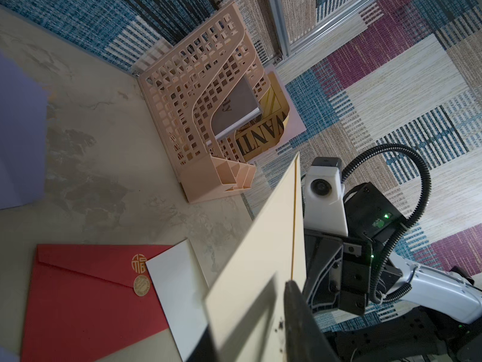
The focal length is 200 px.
Q1. Suppose the purple envelope at (27, 96) is to be moved into the round gold seal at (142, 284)'s column of the photo. Is the needed shift toward the left?
A1. no

Q2. Sweeping the purple envelope at (27, 96) closer to the round gold seal: fingers go on which side of the purple envelope at (27, 96), left or right, in the camera view?
A2. left

Q3. If the robot grabbed at the view's centre and missed the red envelope at (89, 317), which way should the next attempt move, right or left?
A3. left

